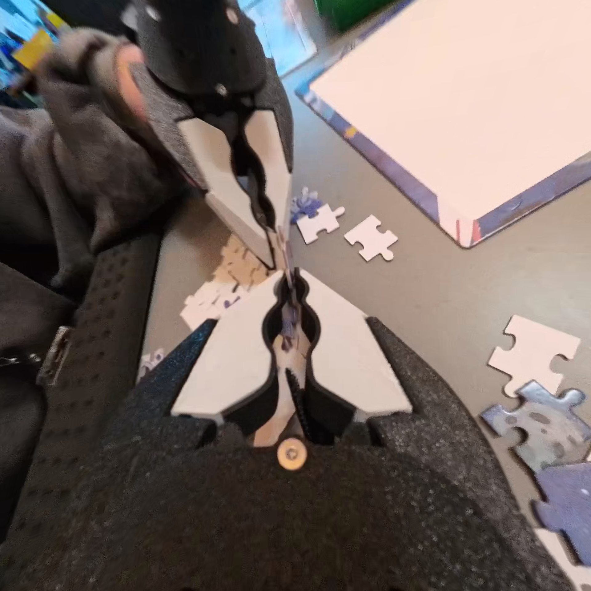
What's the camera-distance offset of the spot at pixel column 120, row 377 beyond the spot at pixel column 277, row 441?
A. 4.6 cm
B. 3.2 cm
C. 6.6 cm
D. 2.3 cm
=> C
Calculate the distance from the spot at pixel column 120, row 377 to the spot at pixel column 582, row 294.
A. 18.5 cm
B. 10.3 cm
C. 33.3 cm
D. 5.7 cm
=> C
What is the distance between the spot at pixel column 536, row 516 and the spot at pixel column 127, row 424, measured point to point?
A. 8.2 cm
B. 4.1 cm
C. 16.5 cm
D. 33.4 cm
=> C
